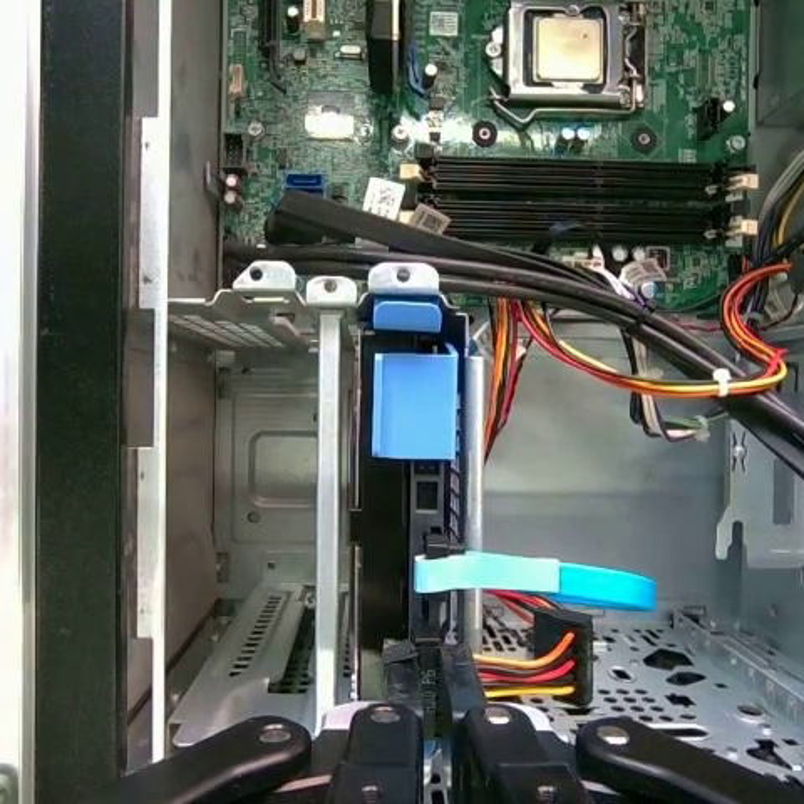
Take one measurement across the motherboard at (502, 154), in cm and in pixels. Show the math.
Real span ≈ 24.4 cm
Endpoints: (223, 154), (747, 154)
Apparent span = 747 − 223 = 524 px
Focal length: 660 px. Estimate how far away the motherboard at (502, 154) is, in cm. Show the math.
Depth = focal length × real span / apparent span = 660 × 24.4 / 524 = 30.7 cm
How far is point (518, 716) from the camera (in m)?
0.111
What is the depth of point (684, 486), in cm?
32.7
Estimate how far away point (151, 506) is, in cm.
15.4
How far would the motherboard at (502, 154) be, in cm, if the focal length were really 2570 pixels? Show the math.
Depth = focal length × real span / apparent span = 2570 × 24.4 / 524 = 119.7 cm
